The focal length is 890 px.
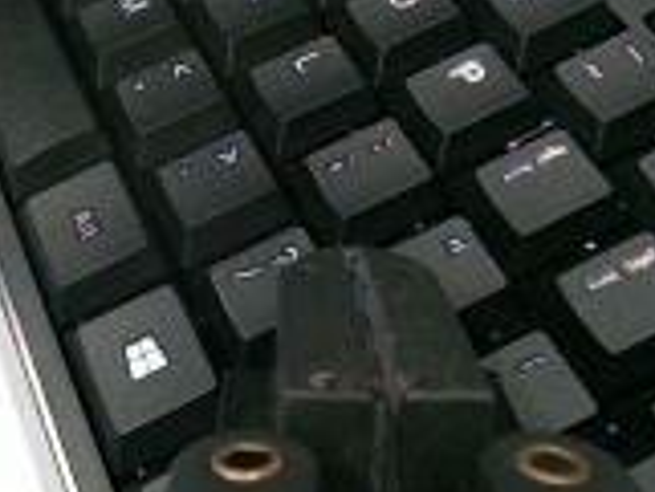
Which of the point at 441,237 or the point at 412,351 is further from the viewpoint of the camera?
the point at 441,237

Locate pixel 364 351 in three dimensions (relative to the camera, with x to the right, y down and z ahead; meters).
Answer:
(0.003, 0.009, 0.076)

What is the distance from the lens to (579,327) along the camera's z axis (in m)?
0.110

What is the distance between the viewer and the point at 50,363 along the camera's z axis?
4.67 inches

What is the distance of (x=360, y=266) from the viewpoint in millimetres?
88

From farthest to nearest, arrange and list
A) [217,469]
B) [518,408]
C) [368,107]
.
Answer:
[368,107] → [518,408] → [217,469]

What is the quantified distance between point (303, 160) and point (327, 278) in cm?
4.3

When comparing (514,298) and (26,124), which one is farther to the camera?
(26,124)

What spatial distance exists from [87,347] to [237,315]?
2.1 centimetres

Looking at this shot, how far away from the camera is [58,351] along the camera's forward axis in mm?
119

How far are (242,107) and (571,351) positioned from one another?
62mm

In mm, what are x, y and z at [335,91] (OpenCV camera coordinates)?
(1, -23, 132)

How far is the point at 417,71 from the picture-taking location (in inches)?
5.36

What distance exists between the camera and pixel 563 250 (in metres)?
0.118

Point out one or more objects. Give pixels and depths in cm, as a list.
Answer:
- bottom key rows (201,193): 12.6 cm

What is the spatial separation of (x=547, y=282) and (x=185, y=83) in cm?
6.2

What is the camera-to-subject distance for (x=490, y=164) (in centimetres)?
12.3

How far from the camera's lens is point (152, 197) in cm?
13.1
